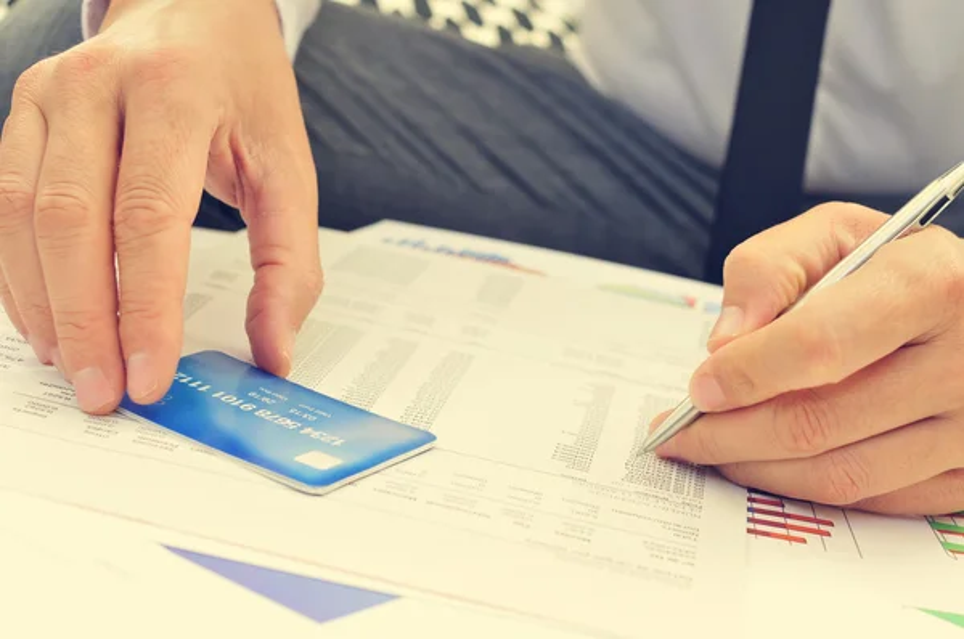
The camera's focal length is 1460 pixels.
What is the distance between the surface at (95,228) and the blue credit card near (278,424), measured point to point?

Around 6.6cm.

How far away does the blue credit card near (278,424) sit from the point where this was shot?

I'd estimate 36.0cm.

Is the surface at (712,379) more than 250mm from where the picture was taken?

yes

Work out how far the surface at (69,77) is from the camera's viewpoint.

Depth: 37.8cm.

